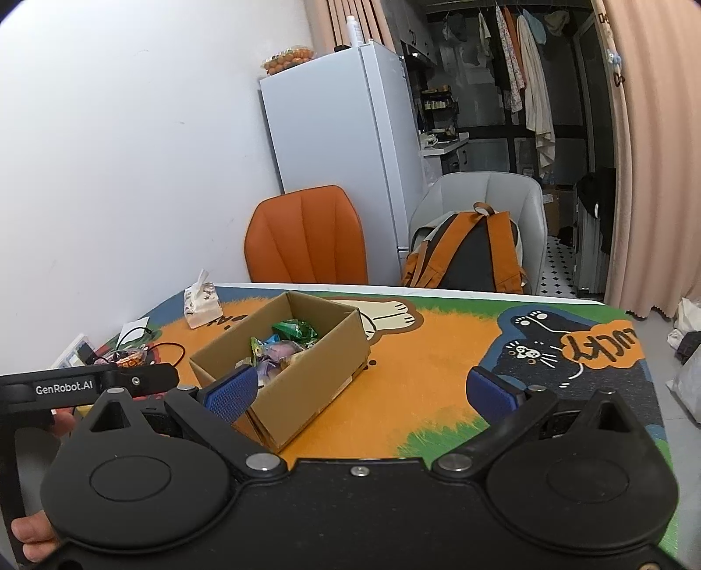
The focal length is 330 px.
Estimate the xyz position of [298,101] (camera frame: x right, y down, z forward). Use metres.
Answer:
(-0.251, -0.763, 1.165)

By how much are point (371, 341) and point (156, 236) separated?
0.796 m

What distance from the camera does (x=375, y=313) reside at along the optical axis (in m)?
0.628

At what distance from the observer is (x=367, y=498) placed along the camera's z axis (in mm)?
48

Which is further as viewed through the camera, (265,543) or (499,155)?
(499,155)

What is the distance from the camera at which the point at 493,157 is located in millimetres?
2905

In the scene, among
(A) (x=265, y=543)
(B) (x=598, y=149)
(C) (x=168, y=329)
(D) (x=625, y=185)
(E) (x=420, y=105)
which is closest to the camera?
(A) (x=265, y=543)

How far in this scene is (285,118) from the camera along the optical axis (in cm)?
121.9

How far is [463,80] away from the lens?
2709mm

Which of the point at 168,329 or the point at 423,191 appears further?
the point at 423,191

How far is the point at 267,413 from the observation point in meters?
0.335

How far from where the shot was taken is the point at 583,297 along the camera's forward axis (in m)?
1.686

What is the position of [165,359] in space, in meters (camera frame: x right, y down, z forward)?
(-0.419, 0.152, 0.607)

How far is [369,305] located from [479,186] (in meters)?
0.617

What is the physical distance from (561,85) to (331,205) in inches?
109.44

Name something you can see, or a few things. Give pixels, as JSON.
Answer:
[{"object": "rail", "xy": [504, 7]}]

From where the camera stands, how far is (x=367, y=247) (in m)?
1.373

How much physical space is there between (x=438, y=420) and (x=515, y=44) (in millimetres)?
2607
